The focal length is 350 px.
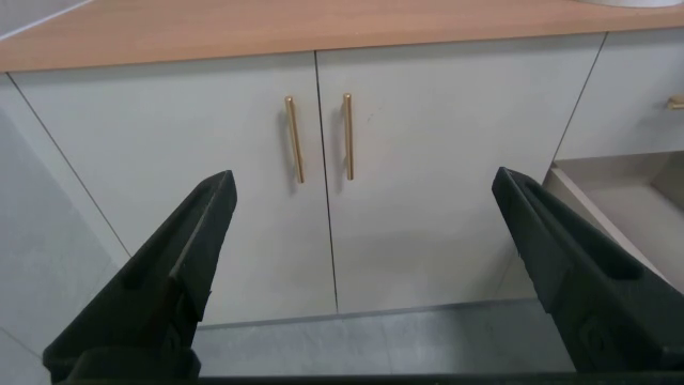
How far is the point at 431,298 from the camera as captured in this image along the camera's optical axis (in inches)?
34.98

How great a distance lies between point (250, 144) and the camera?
0.543 meters

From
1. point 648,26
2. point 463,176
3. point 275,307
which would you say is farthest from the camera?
point 275,307

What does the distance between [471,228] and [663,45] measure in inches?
15.51

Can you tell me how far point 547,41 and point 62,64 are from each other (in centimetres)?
62.6

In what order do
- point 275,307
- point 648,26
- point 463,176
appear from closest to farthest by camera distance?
point 648,26 → point 463,176 → point 275,307

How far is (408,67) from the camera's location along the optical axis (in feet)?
1.524

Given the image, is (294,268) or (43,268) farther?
(294,268)

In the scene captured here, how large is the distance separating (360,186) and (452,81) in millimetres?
230

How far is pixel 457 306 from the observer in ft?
3.060

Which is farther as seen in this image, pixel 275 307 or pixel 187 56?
pixel 275 307

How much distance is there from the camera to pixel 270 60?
0.458 m

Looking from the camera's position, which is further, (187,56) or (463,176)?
(463,176)

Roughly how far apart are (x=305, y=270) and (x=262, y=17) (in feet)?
1.669

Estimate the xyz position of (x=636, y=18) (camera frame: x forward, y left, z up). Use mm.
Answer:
(412, -366, 223)

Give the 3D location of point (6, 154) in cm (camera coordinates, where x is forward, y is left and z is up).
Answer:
(48.0, 47.2, 6.5)

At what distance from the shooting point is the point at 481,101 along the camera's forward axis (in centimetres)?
49.7

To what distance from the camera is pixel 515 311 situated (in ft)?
3.035

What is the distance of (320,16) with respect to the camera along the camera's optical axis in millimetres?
470

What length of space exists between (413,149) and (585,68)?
259 mm

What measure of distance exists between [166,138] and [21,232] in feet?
0.808

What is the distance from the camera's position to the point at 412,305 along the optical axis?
2.966ft

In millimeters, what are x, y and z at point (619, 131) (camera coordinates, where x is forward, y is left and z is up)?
(540, -449, 111)
